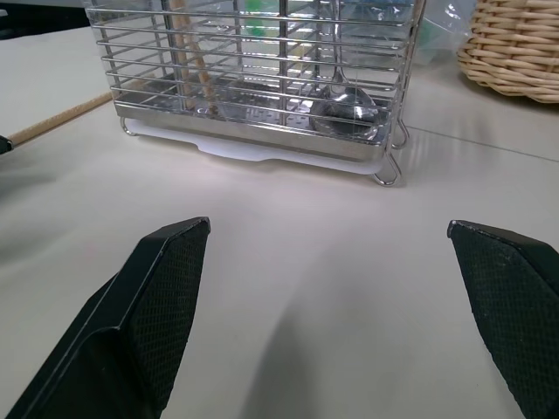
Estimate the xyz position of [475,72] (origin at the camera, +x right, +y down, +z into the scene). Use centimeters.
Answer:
(18.9, -13.0, 32.0)

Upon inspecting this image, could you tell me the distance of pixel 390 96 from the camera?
0.700ft

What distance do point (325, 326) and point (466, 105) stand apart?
0.969 feet

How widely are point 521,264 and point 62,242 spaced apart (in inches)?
7.50

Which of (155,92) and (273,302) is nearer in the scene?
(273,302)

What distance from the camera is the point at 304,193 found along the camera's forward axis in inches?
8.36

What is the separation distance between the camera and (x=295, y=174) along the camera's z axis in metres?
0.229

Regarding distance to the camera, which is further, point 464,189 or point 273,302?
point 464,189

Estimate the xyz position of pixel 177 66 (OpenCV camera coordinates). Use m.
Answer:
(-0.063, -0.092, 0.218)

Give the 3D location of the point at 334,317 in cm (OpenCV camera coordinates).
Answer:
(2.4, 4.3, 13.7)

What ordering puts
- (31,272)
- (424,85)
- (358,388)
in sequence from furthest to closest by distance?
(424,85) → (31,272) → (358,388)

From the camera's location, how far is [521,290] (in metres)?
0.070

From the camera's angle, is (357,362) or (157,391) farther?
(357,362)

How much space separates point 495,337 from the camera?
0.078 metres

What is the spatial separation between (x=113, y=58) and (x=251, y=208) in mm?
147

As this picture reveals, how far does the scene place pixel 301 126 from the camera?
0.697 ft

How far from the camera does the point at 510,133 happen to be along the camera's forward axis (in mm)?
278

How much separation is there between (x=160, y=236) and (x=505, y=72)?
346mm

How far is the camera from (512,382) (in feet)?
0.237

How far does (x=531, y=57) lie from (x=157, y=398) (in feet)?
1.208

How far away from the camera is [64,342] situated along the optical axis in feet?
0.181

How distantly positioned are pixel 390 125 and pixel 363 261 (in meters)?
0.097

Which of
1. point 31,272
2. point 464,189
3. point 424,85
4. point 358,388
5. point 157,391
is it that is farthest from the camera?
point 424,85
